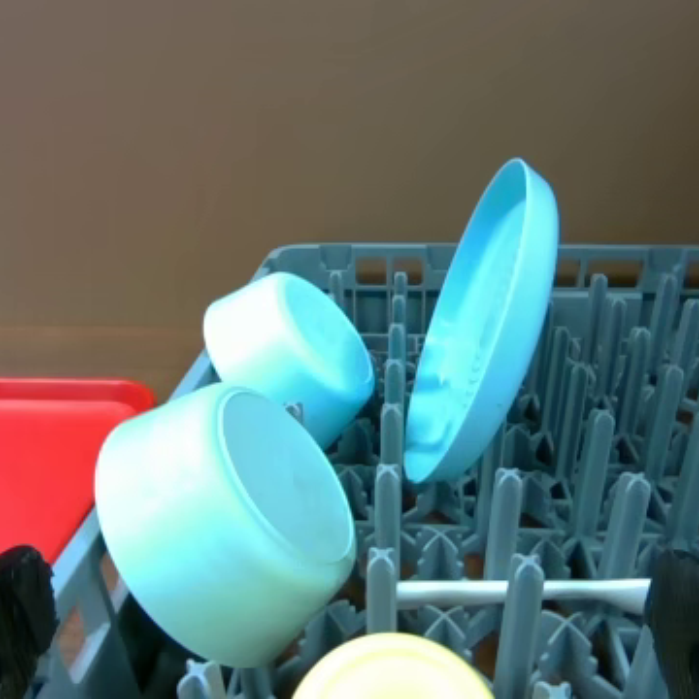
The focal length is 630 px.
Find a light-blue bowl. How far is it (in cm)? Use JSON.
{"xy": [496, 342], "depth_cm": 26.8}
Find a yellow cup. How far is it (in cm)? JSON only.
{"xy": [391, 666], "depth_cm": 18.1}
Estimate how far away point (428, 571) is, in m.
0.325
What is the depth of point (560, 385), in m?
0.450
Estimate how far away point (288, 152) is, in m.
0.563
